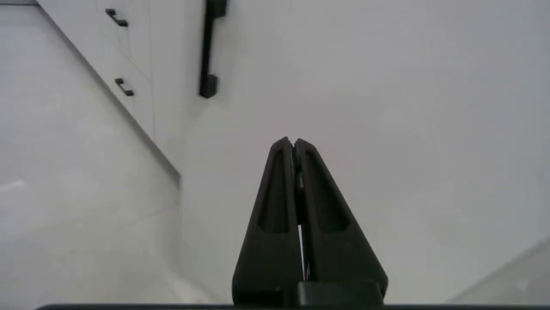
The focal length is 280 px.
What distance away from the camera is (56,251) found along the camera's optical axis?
703 millimetres

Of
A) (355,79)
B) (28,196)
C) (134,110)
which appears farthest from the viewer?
(134,110)

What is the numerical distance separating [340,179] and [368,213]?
55mm

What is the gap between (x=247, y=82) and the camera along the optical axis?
0.459 metres

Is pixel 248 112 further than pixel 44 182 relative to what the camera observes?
No

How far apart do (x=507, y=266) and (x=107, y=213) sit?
34.46 inches

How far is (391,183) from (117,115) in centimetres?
108.1

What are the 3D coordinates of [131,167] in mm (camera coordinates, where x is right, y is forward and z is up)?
(-468, 923, -36)

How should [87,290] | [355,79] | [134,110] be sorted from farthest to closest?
1. [134,110]
2. [87,290]
3. [355,79]

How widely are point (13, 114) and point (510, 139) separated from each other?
1413 mm

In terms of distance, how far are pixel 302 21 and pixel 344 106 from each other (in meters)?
0.118

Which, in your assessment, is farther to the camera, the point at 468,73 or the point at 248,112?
the point at 248,112

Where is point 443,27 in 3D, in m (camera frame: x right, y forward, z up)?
(0.149, 0.246, 0.114)

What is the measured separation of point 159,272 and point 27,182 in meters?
0.513

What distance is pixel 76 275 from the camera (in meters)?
0.670

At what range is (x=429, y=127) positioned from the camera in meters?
0.279

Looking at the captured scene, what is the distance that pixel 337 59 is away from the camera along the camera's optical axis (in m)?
0.330

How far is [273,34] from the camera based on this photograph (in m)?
0.389

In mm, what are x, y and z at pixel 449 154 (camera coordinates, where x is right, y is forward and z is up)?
(171, 274, 2)

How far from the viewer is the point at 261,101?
448 mm

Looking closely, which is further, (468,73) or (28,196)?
(28,196)

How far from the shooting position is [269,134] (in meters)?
0.457

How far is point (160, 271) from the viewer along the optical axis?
704mm
